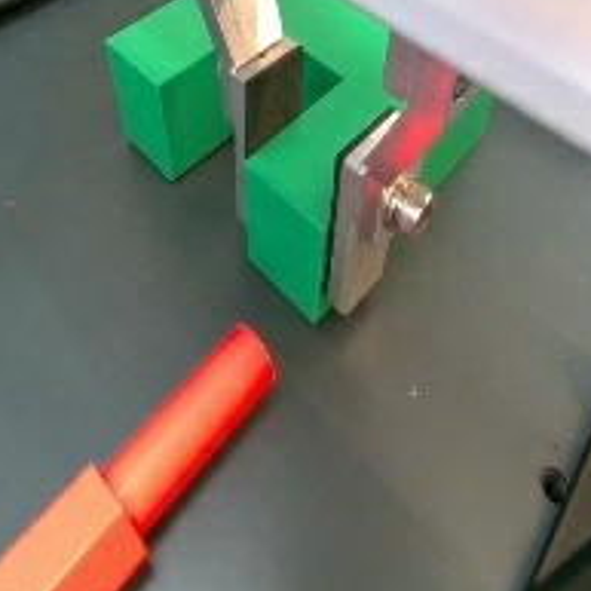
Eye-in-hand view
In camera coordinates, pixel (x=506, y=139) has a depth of 19.6 centimetres.
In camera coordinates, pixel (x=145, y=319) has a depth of 14.6 centimetres.
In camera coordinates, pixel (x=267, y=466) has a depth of 12.4 centimetres.
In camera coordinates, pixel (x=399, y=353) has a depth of 14.3 centimetres.
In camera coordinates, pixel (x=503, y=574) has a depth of 11.3 centimetres.
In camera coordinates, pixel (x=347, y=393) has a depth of 13.6 centimetres.
